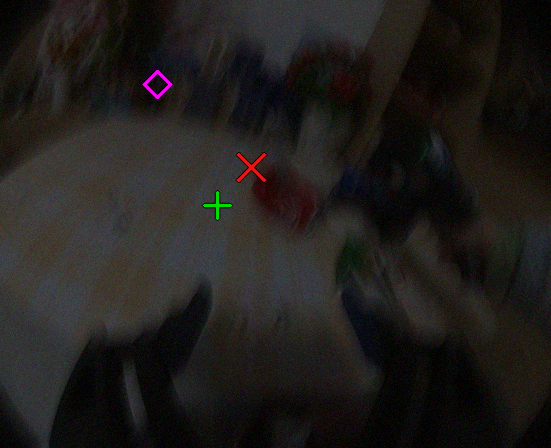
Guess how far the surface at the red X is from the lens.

400mm

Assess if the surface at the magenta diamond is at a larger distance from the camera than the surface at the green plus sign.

Yes

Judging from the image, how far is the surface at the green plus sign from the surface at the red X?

166mm

